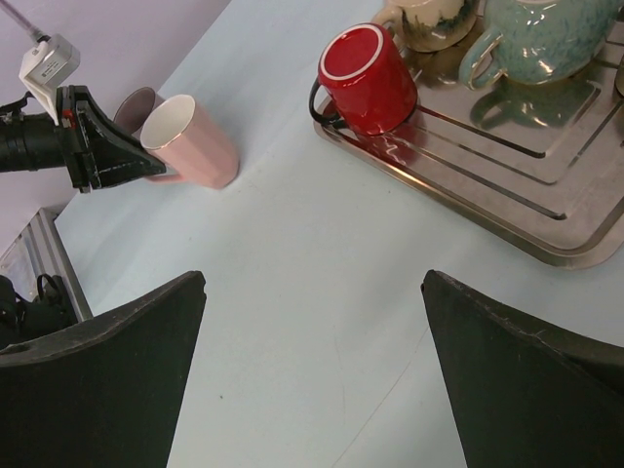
Measured only along the gripper's pointing direction, how far away from the fingertips is the cream mug at pixel (427,24)? 13.5 in.
The red mug at pixel (365,77) — how far ahead of the fingertips along the approach axis? 10.8 in.
With respect to the TCP, which is closer, the pink mug at pixel (196,143) or the tray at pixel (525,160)? The tray.
How far to the side of the end effector does the cream mug at pixel (427,24) lie? 4.7 in to the right.
What's the distance between the gripper's fingertips and the teal mug at pixel (540,41)? 12.1 in.
How far is the red mug at pixel (365,77) laterally from where the fingertips are? 1.9 in to the right.
